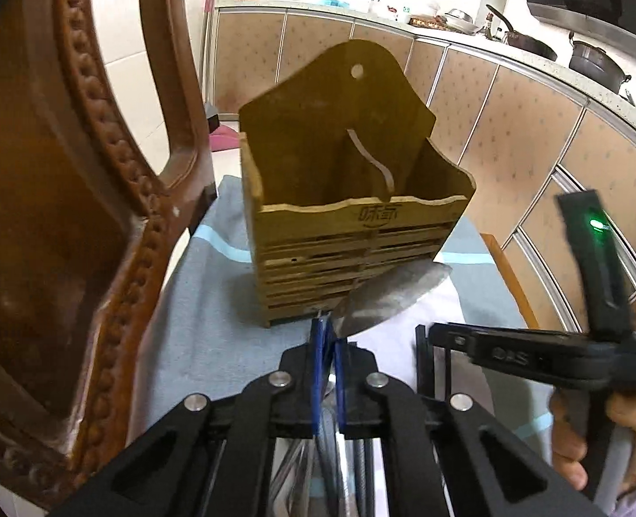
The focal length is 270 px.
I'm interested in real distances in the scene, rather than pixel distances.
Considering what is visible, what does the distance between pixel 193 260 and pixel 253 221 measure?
0.111m

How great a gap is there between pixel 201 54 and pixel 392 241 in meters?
1.280

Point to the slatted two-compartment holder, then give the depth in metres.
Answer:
(353, 224), 0.138 metres

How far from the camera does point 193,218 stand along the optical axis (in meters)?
0.219

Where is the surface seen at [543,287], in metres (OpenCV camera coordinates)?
(0.614, 0.079, 0.555)

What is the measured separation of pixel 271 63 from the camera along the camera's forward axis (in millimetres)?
1235

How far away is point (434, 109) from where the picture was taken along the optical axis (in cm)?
107.4

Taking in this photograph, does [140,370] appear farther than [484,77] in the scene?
No

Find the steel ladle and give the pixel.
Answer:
(393,299)

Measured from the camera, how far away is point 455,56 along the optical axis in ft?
2.746

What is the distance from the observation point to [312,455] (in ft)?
0.428

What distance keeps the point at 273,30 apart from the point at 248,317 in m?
1.568

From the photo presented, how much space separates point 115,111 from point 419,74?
1.531 m

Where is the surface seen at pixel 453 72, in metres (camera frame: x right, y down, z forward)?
(0.584, -0.814, 0.877)

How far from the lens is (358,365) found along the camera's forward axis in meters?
0.090

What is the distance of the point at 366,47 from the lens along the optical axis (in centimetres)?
11.9

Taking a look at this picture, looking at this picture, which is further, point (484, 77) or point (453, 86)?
point (453, 86)

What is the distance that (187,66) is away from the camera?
0.167m

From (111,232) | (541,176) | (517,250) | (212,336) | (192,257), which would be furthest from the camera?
(517,250)
